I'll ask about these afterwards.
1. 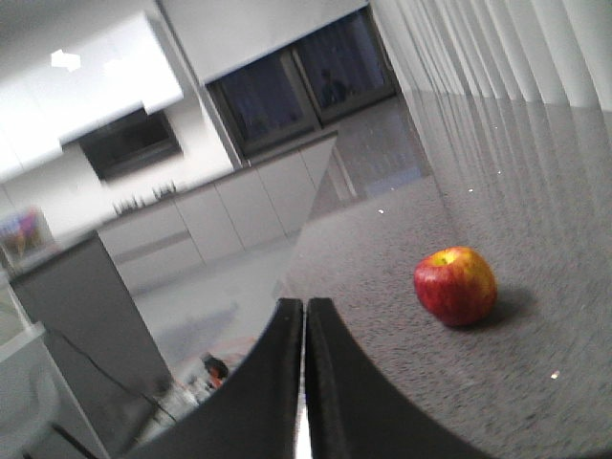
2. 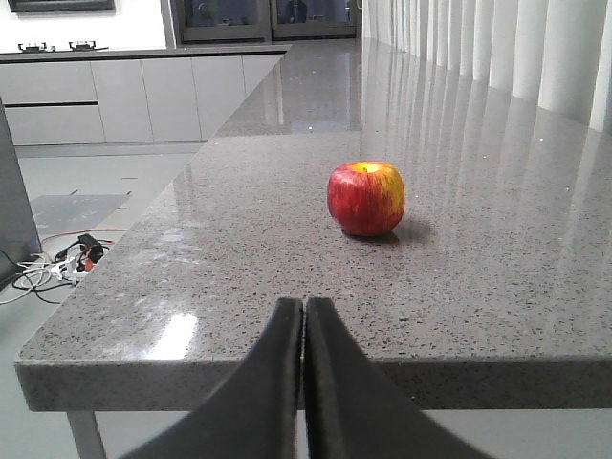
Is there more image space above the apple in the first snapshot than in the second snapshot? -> yes
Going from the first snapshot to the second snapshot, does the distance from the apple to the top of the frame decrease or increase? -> decrease
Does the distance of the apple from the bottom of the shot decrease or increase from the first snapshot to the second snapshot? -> increase
